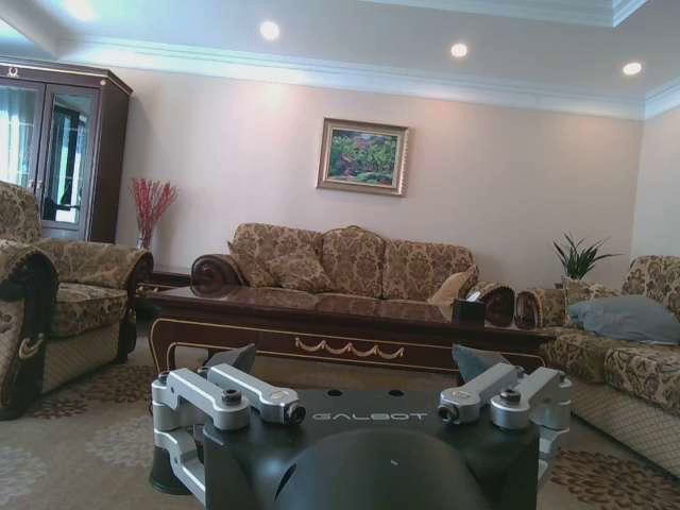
Estimate, in the real 3D scene, the distance from point <241, 165> to point <648, 234>. In cm, please. Return JSON. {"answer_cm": 370}
Compared with point <469, 54>, is point <102, 363> closer to the camera? Return JSON. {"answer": true}
Please report the distance between the lens and point <147, 164>. In cm, please. Return JSON. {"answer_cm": 381}
